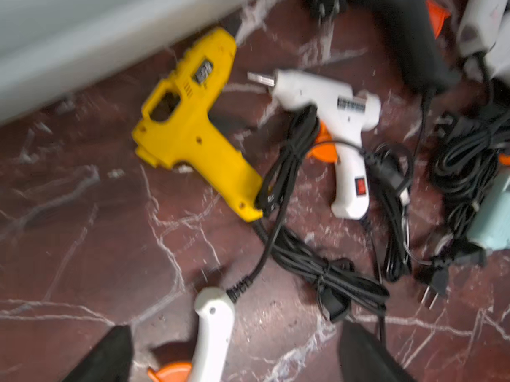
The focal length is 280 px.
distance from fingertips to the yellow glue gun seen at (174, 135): 135 millimetres
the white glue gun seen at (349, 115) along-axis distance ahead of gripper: 179 millimetres
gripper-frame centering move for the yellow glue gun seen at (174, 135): left by 42 millimetres, up by 22 millimetres
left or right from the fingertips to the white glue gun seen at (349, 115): right
